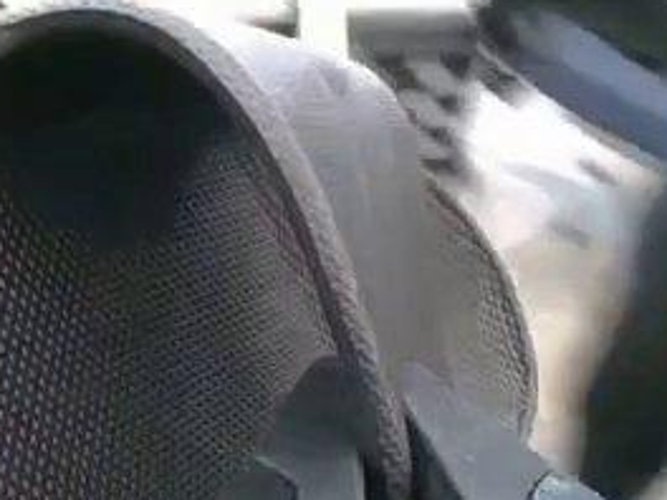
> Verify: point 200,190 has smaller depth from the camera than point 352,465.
No
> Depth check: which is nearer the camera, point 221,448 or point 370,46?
point 221,448
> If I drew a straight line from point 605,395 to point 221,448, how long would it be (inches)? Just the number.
32.2
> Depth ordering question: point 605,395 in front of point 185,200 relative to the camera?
No
